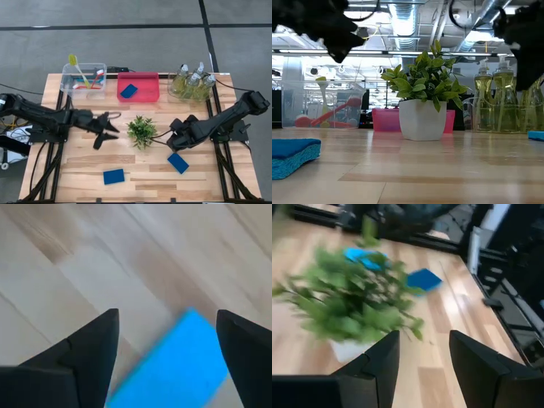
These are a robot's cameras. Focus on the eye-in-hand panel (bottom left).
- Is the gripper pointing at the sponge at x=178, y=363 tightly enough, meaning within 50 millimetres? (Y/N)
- N
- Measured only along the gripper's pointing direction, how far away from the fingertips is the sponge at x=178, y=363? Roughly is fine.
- Approximately 7 centimetres.
